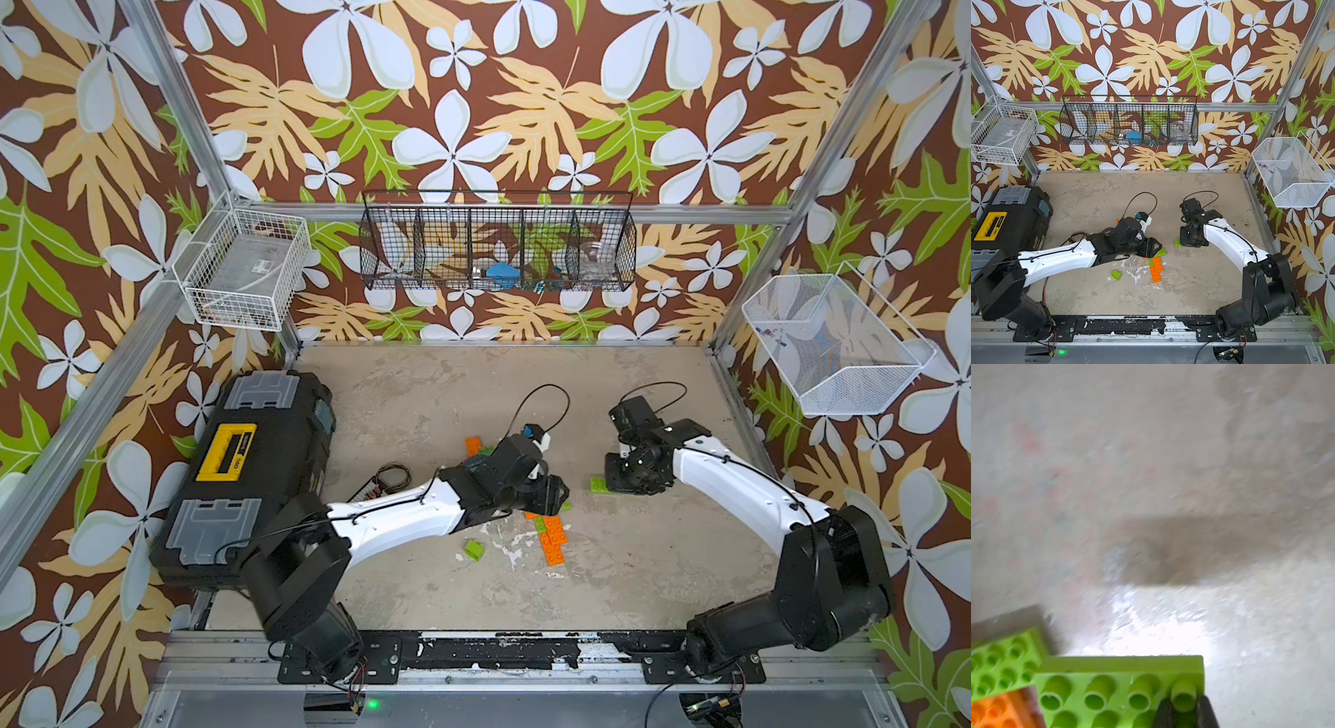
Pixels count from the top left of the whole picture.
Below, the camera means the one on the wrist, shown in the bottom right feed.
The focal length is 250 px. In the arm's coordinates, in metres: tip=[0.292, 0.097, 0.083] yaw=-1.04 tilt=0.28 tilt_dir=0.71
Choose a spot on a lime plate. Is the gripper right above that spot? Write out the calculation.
Lime plate: at (1104, 694)
Going straight down, the gripper lands at: (1189, 627)
Error right in the image ≈ -0.029 m
Error up in the image ≈ 0.009 m (measured in the arm's xy plane; from this camera angle, the point appears below the landing spot)
Image right, in the arm's axes = (cos(yaw), sin(yaw)) = (cos(-1.04), sin(-1.04)) = (0.506, -0.862)
Image up, in the arm's axes = (-sin(yaw), cos(yaw)) = (0.862, 0.506)
Move = error right × image right + error up × image up = -0.029 × (0.506, -0.862) + 0.009 × (0.862, 0.506) = (-0.007, 0.030) m
Goal = tip + move = (0.292, 0.097) + (-0.007, 0.030) = (0.285, 0.127) m
Length of the move = √((-0.007)² + 0.030²) = 0.031 m
Lined up (within 0.02 m)? 0.031 ≥ 0.02, so no
